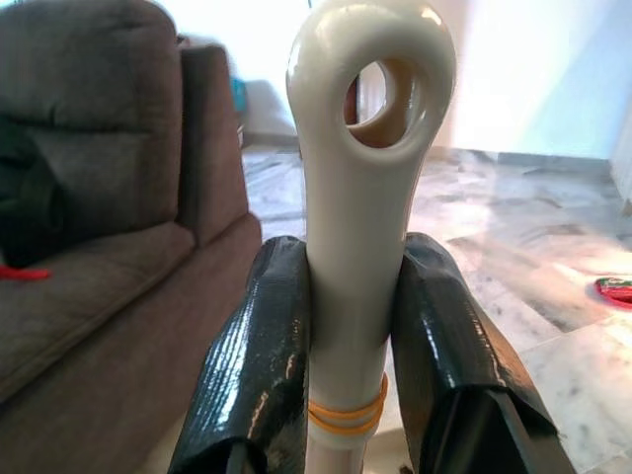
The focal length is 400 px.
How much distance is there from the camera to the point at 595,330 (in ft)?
3.883

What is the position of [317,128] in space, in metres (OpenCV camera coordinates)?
(0.000, -0.017, 0.065)

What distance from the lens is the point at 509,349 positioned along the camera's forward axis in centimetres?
7.1

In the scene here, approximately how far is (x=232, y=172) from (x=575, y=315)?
3.666 feet

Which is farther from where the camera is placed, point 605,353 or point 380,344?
point 605,353

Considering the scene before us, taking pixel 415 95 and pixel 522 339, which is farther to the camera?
pixel 522 339

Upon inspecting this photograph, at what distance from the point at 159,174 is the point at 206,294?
0.257 m

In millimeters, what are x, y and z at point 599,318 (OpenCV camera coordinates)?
(865, 251, 1228)

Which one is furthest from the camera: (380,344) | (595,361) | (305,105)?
(595,361)

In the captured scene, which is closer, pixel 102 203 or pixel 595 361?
pixel 102 203

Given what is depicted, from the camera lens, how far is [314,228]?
7.8cm

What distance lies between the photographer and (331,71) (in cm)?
6.2

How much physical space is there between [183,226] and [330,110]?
0.792 metres

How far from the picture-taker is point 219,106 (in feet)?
2.679

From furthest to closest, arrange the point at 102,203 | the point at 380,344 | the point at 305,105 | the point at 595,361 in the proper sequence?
the point at 595,361 > the point at 102,203 > the point at 380,344 > the point at 305,105

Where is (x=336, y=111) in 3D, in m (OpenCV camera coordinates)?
(0.003, -0.020, 0.064)

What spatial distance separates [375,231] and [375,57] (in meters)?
0.029

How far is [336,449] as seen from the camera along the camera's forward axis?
108 millimetres

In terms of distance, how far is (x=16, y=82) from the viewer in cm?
76.2

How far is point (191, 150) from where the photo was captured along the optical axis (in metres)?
0.798

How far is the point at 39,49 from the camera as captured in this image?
0.730 meters

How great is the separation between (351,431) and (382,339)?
3.1 centimetres

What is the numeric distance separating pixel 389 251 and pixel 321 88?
3.3 cm
